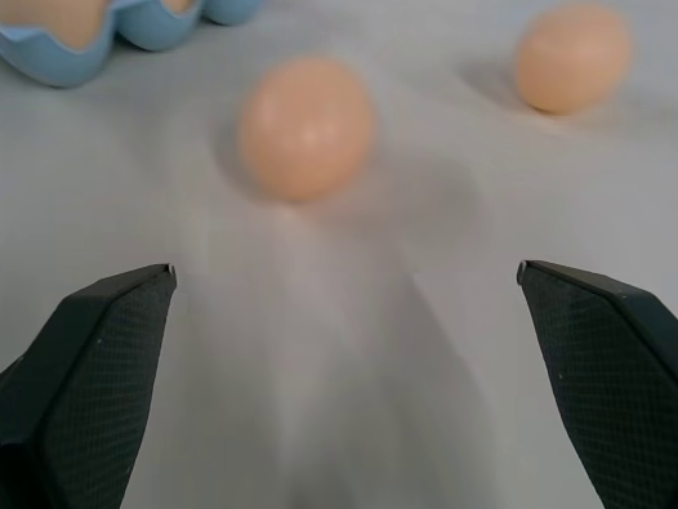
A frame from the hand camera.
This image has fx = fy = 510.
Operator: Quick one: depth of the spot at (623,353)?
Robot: 7.2 centimeters
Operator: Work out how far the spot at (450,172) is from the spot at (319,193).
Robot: 5.5 centimeters
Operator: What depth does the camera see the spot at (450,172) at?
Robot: 18.8 centimeters
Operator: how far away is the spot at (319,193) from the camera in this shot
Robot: 16.2 centimeters
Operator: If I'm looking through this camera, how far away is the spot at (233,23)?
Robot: 25.2 centimeters
